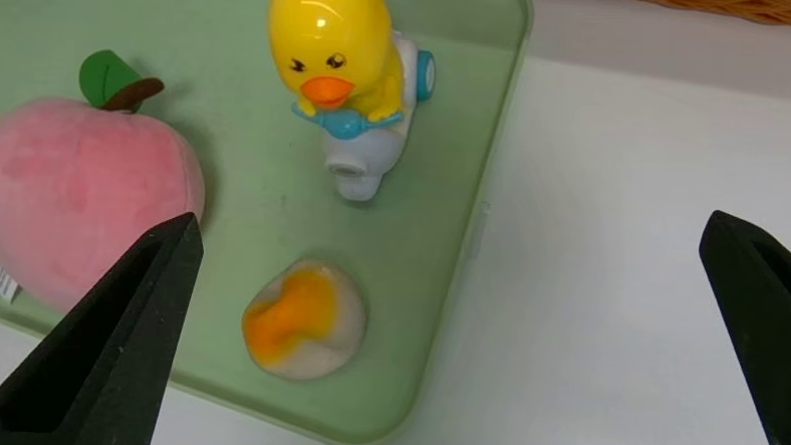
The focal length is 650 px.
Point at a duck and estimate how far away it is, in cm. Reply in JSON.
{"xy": [335, 57], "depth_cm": 26.1}
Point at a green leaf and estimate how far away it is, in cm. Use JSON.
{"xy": [108, 74], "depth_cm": 35.4}
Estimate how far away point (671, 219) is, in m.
0.324
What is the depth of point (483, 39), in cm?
36.5
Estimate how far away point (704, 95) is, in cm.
33.5
